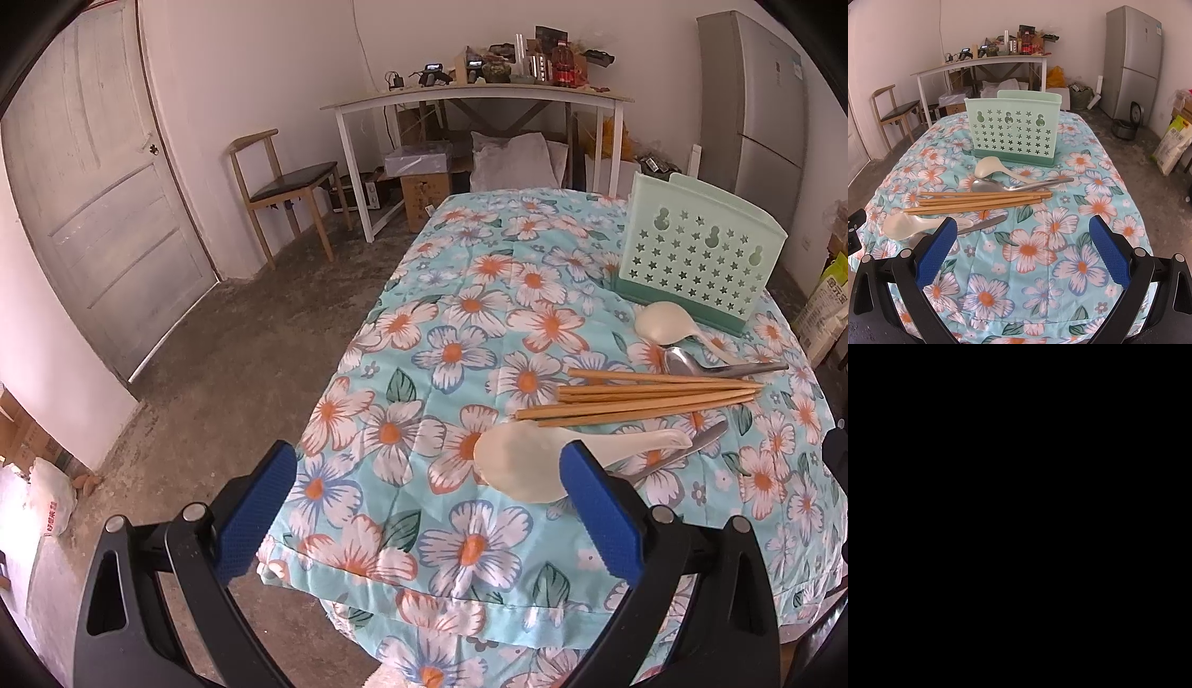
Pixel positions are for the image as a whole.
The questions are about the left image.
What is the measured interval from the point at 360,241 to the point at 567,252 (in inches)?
53.07

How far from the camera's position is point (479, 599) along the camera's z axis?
0.147 meters

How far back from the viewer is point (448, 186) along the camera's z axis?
1318 mm

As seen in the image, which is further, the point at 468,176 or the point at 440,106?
the point at 440,106

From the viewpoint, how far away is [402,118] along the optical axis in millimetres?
1517

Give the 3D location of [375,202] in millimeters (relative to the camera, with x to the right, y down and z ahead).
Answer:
(-290, -923, 1780)

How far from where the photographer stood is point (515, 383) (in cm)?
23.6

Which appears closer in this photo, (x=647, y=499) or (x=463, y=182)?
(x=647, y=499)

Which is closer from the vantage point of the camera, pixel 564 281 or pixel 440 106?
pixel 564 281

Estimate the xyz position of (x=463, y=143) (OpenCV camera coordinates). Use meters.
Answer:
(0.209, -1.107, 1.423)

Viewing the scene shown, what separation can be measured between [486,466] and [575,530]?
7.0 cm

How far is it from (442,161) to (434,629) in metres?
1.485

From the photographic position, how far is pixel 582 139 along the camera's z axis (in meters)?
1.431

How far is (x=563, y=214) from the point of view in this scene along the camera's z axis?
1.338ft

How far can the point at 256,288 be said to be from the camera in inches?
53.92

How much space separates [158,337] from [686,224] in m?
1.844

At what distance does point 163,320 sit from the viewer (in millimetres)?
1223
